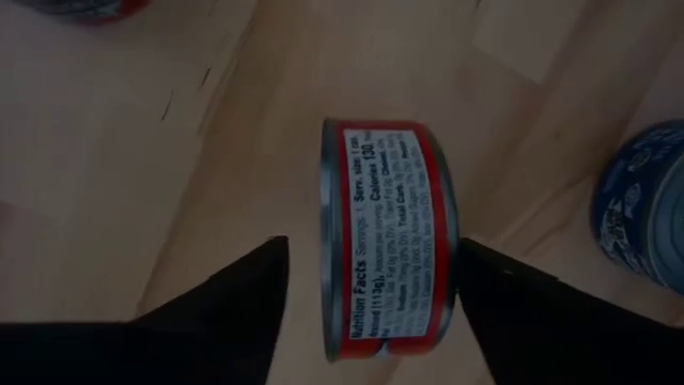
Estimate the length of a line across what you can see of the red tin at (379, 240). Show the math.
Real size ~ 3.6 cm
Edges: (321, 240), (456, 240)
Apparent size = 456 - 321 = 135 px
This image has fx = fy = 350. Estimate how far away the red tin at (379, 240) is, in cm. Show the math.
Distance = focal length * real size / apparent size = 350 * 3.6 / 135 = 9.3 cm
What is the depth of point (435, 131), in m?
0.165
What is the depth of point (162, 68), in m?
0.152
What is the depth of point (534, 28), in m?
0.159
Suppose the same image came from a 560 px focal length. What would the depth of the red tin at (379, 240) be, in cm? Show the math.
Distance = focal length * real size / apparent size = 560 * 3.6 / 135 = 14.9 cm
